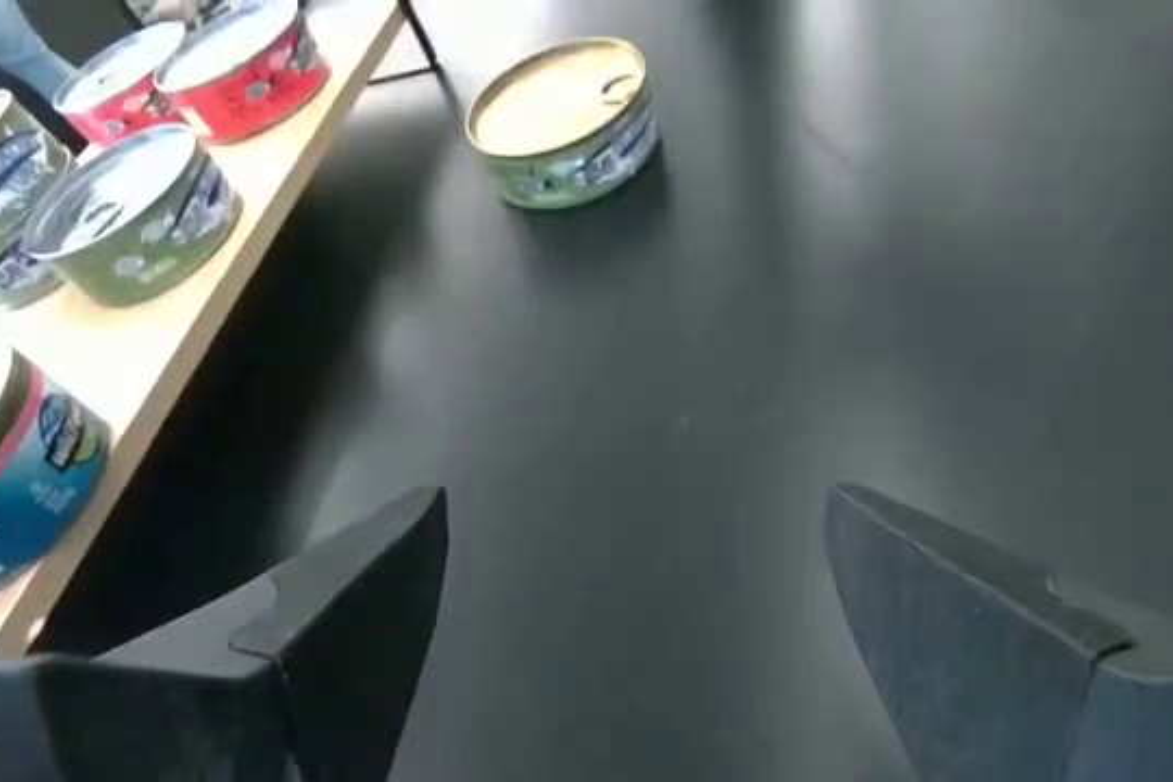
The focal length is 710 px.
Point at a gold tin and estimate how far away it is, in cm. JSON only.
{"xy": [561, 120], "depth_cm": 30.5}
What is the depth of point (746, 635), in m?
0.187
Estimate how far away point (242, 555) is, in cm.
25.9
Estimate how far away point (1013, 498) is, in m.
0.186
